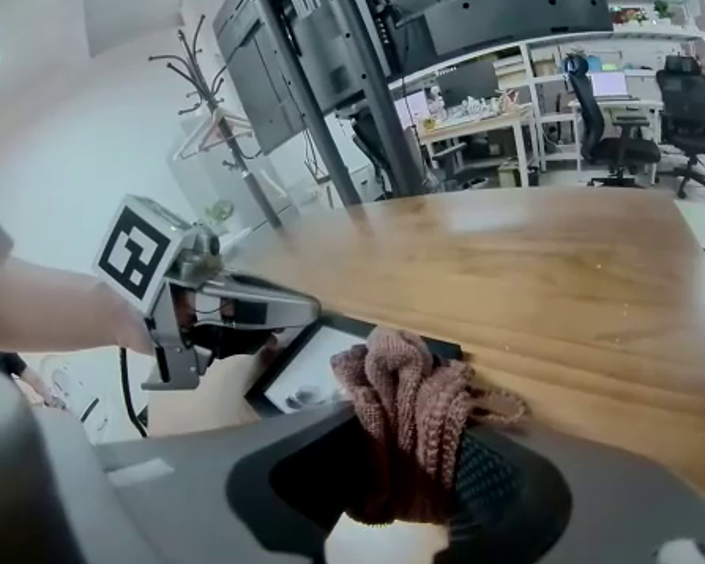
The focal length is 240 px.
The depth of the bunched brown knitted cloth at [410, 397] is 8.0 centimetres.
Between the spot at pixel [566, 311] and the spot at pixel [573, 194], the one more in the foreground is the spot at pixel [566, 311].
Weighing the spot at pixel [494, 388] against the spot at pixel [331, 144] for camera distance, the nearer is the spot at pixel [494, 388].
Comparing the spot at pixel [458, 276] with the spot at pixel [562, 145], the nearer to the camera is the spot at pixel [458, 276].
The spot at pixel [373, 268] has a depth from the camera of 30.3 centimetres.
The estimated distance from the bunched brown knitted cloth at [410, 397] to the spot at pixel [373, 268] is 23.2 centimetres.
